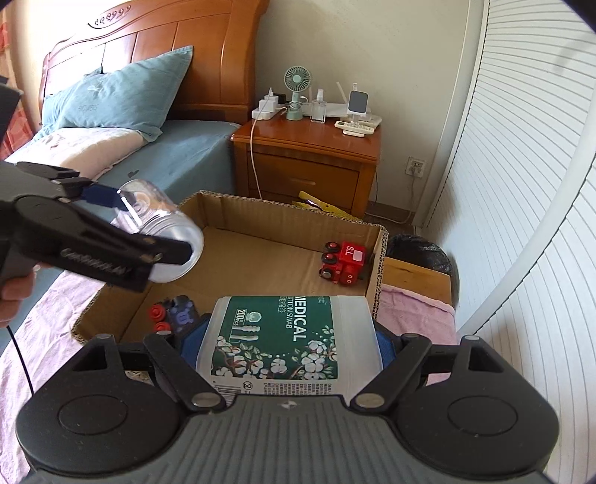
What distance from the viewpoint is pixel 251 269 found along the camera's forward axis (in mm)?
347

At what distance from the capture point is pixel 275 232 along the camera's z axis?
1.205ft

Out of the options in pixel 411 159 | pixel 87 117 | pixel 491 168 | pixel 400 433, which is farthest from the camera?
pixel 411 159

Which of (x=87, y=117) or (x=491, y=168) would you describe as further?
(x=87, y=117)

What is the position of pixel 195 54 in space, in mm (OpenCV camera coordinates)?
(-373, -811, 854)

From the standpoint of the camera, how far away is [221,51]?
0.830 meters

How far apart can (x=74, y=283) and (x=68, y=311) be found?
0.177 feet

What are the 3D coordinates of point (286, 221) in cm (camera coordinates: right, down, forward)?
(-0.3, -4.3, 35.1)

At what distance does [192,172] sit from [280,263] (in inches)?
21.11

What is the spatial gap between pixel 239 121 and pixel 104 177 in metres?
0.547

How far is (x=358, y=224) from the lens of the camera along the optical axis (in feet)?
1.062

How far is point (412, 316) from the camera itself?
310 mm

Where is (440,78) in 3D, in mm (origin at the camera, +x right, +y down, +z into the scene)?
(604, -706, 818)

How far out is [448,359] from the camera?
0.081 metres

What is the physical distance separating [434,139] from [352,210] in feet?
1.789

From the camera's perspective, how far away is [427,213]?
1.224 metres

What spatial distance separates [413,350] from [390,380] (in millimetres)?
21

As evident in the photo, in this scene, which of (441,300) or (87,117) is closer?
(441,300)

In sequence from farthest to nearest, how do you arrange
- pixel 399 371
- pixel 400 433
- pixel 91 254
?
pixel 91 254 > pixel 399 371 > pixel 400 433

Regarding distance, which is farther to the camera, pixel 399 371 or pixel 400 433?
pixel 399 371

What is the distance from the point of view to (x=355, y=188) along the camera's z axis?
2.851 feet

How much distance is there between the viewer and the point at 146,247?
14.1 centimetres

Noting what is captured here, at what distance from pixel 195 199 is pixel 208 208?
0.022 metres
